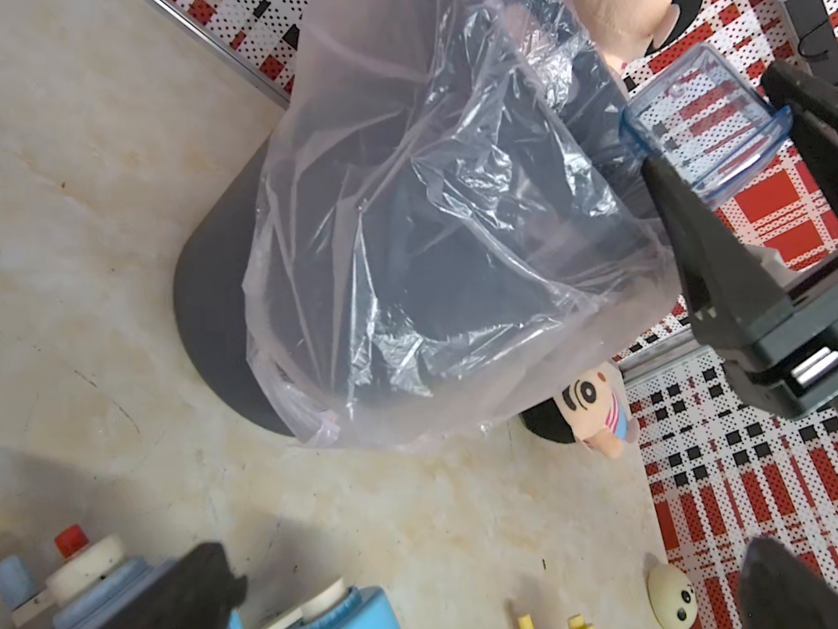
Prompt: Move the end effector until it points at the bin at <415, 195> — how far in each direction, sideways and vertical?
Response: left 0.025 m / up 0.022 m

Prompt: Sideways move to line up with the tray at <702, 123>, please.
Response: right 0.093 m

Prompt: Operator here: in the gripper camera, should I jog up or down to aim at the tray?
Response: up

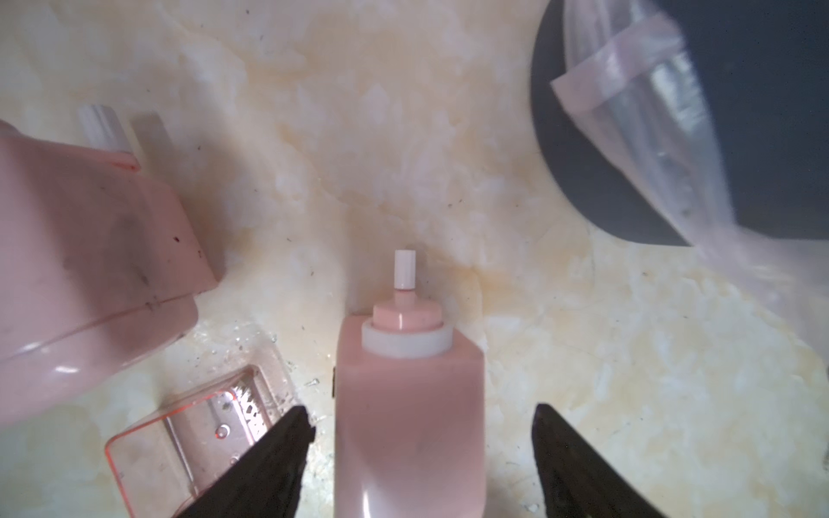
Prompt: Move the end effector until it points at the pink pencil sharpener at <411, 404> — how far in each direction, sideways and vertical?
Response: left 0.003 m / up 0.005 m

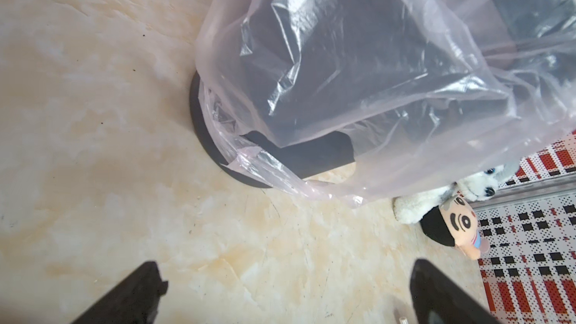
Prompt: Move the end effector until it points at the lined grey bin at <390, 59> — how far in each direction, sideways and vertical?
Response: right 0.048 m / up 0.061 m

